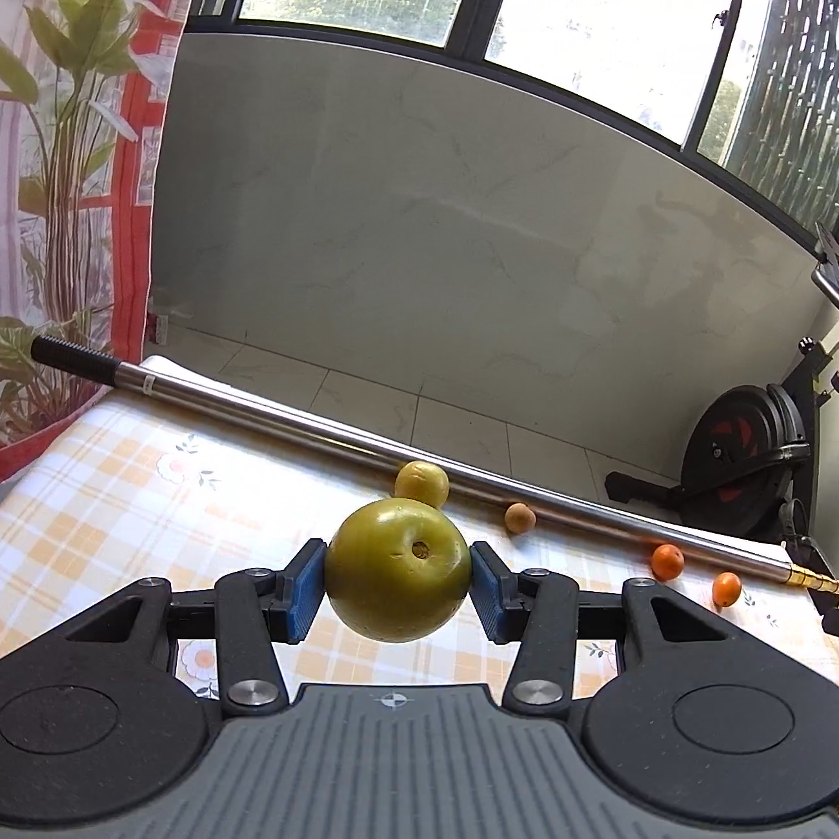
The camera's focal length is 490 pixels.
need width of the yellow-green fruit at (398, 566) approximately 4.1 cm
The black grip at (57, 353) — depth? approximately 41.7 cm
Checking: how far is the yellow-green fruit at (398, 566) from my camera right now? approximately 12.6 cm
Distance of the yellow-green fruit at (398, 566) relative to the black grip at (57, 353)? approximately 47.8 cm
